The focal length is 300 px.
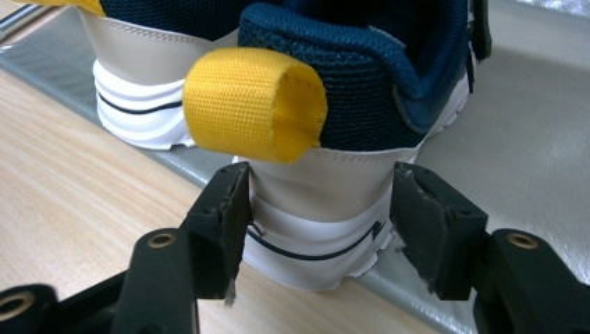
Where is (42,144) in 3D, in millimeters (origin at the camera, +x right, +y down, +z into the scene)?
(-162, -14, 192)

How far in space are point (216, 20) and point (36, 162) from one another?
0.15m

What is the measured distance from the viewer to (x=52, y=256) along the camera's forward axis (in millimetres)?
156

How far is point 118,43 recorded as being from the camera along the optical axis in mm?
135

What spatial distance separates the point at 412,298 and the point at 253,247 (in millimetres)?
75

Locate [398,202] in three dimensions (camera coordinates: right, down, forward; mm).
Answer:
(32, 11, 93)

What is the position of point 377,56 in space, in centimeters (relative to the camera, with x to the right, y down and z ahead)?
(2.1, -2.8, 7.7)

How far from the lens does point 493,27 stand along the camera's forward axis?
218 mm

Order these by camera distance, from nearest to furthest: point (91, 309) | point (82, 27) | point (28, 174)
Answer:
1. point (91, 309)
2. point (28, 174)
3. point (82, 27)

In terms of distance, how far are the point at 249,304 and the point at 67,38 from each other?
9.80 inches

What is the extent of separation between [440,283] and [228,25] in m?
0.14

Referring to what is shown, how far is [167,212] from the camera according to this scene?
6.48 inches

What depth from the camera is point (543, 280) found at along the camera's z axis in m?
0.06

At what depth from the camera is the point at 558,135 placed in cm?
17.1

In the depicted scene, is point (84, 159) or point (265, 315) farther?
point (84, 159)

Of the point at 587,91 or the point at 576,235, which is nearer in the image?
the point at 576,235

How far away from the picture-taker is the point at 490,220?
0.15m

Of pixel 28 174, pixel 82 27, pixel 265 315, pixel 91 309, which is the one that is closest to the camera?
pixel 91 309

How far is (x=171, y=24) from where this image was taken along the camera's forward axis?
5.21 inches

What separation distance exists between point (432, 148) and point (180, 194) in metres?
0.14

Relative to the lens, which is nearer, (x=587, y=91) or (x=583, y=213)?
(x=583, y=213)

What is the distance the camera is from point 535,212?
150 mm

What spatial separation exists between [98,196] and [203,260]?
5.29 inches

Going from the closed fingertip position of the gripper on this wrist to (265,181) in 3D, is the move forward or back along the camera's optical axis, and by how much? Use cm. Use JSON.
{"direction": "back", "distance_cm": 1.9}

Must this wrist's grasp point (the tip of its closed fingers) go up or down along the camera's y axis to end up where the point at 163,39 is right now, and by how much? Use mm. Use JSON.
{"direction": "up", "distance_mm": 64}

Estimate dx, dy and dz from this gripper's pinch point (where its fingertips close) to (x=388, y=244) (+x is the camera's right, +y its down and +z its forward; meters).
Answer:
(0.036, 0.031, 0.032)

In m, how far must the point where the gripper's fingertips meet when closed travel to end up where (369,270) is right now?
0.06
